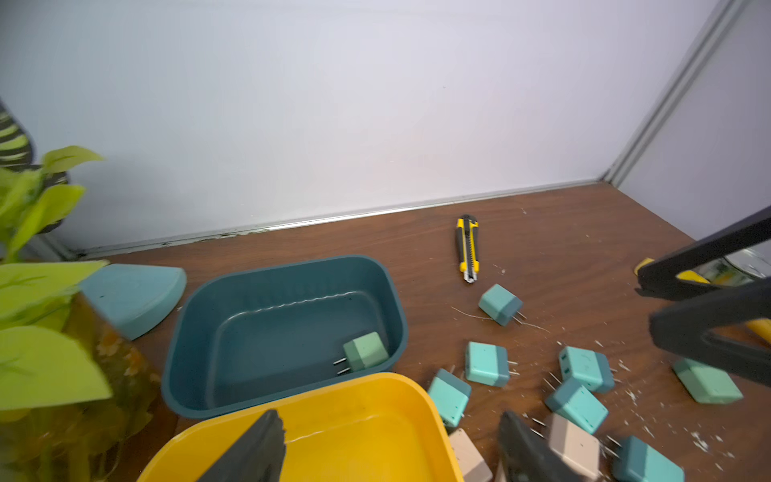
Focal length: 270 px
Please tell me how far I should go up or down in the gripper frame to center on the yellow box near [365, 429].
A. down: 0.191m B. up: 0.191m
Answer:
A
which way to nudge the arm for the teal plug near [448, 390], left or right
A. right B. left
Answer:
A
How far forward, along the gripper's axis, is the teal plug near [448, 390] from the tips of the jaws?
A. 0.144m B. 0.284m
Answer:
A
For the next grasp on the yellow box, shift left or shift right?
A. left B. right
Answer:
A
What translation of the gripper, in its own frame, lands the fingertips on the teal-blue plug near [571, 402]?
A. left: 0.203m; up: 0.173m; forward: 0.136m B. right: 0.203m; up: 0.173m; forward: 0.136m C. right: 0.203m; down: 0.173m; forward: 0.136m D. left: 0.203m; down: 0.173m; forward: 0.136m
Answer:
C
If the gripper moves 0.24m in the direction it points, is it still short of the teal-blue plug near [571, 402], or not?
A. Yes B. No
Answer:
B
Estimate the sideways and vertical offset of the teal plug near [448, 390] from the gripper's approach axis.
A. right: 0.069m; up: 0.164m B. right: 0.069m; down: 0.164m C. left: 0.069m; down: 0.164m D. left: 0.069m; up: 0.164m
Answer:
B
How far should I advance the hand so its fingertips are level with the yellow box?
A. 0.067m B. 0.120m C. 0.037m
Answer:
B
